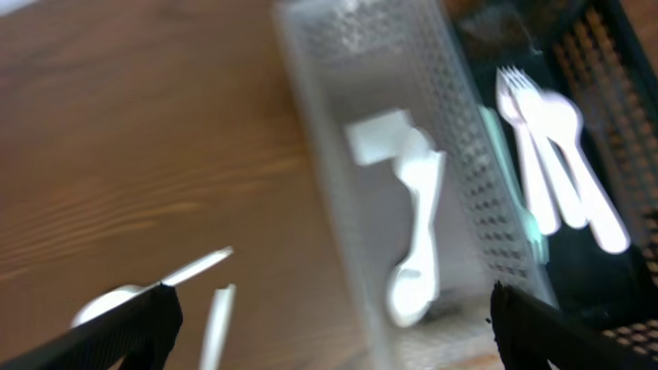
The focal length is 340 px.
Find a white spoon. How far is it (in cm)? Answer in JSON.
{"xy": [560, 124], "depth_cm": 31.0}
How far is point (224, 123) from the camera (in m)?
0.378
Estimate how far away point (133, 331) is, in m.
0.075
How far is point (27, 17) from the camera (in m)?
0.440
